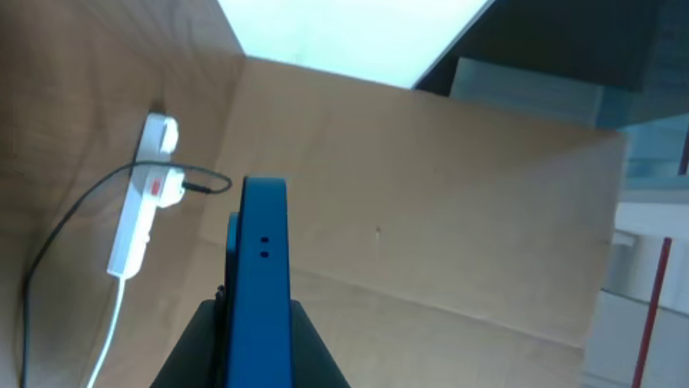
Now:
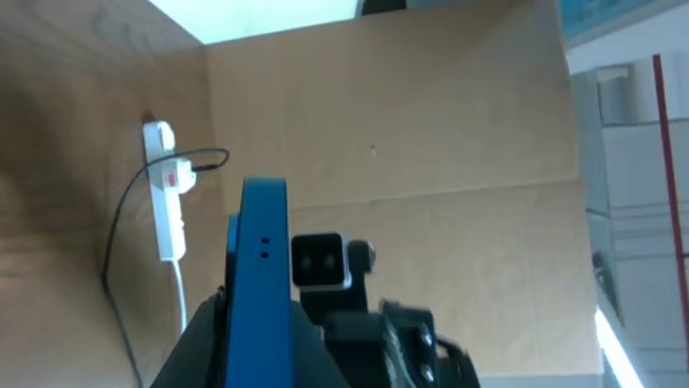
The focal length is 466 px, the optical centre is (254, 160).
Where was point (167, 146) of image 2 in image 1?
[166, 148]
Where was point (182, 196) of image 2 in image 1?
[159, 210]
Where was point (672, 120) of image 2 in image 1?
[661, 308]
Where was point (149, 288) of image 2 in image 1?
[80, 302]
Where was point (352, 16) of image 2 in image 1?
[409, 86]
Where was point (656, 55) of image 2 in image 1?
[668, 238]
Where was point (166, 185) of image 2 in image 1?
[147, 191]
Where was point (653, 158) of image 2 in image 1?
[631, 337]
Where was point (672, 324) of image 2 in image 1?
out of view
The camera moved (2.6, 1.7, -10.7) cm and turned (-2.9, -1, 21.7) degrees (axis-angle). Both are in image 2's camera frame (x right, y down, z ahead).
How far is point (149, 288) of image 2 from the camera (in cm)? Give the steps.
Match in image 1: (80, 302)
Lens distortion: small
With the camera's turn undone = (80, 302) rotated by (2.9, 1, -21.7) degrees = (151, 328)
Disparity in y = 328 - 288 = 40 px
Pixels from centre = 328 - 160 = 168 px
Depth = (focal length · move down - pixels from centre · move ahead) / disparity = (466 · 1.7 - 168 · (-10.7)) / 40 = (792.2 - (-1797.6)) / 40 = 2589.8 / 40 = 64.7 cm
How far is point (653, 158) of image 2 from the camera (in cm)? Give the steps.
Match in image 1: (631, 337)
Lens distortion: small
With the camera's turn undone = (631, 337) rotated by (2.9, 1, -21.7) degrees = (675, 161)
Disparity in x = 675 - 653 = 22 px
Pixels from centre = 675 - 254 = 421 px
Depth = (focal length · move right - pixels from centre · move ahead) / disparity = (466 · 2.6 - 421 · (-10.7)) / 22 = (1211.6 - (-4504.7)) / 22 = 5716.3 / 22 = 259.8 cm
